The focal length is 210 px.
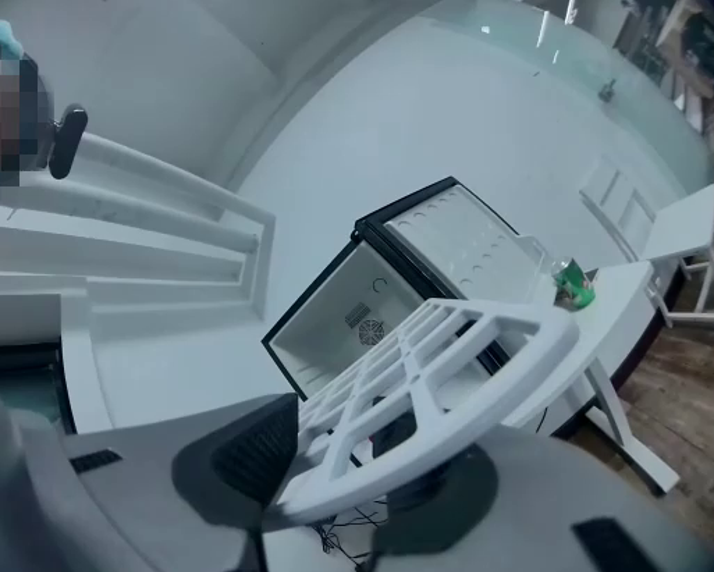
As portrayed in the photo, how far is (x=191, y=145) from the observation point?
1.181 metres

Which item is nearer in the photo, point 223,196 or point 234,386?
point 234,386

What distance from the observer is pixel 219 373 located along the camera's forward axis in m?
0.765

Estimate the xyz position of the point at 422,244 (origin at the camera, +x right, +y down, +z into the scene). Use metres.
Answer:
(0.138, -0.088, 0.431)

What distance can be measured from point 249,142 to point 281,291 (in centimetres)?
142.4

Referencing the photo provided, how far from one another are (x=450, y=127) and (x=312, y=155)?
791 mm

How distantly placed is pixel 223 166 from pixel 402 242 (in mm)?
1910

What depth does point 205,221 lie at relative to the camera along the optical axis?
2.994 feet

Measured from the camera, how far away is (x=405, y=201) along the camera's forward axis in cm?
47.8

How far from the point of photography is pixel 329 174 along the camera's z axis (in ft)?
3.618

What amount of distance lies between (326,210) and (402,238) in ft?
2.606

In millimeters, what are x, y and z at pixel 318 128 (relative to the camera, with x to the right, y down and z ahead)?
(-230, -1023, 1164)

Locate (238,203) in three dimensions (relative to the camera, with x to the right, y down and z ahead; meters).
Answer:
(-0.631, -0.454, 0.988)

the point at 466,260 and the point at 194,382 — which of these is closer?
the point at 466,260

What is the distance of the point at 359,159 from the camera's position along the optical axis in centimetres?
103.9

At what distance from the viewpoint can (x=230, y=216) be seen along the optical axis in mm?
1412

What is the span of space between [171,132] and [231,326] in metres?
1.528

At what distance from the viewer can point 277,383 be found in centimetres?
97.5

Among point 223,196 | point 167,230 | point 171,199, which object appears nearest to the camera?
point 167,230

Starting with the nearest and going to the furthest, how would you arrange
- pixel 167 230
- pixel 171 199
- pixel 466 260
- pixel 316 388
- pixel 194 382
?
pixel 466 260
pixel 316 388
pixel 194 382
pixel 167 230
pixel 171 199

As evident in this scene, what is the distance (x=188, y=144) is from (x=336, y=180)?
1.307 metres

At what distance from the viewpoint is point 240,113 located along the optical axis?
1.308m

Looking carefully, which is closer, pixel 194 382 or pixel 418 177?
pixel 194 382
